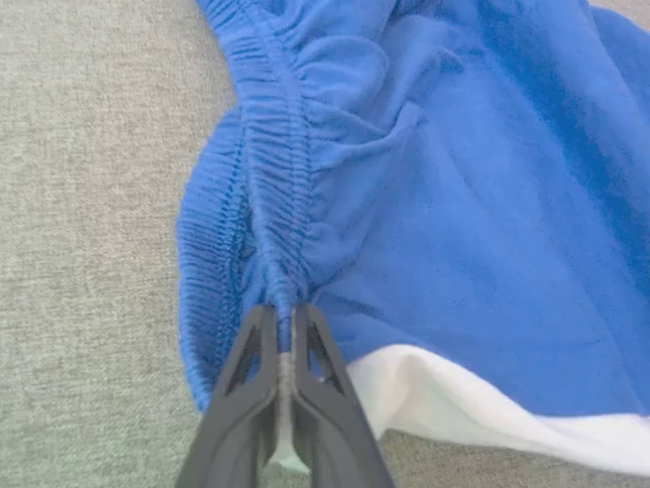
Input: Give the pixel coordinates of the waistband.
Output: (275, 152)
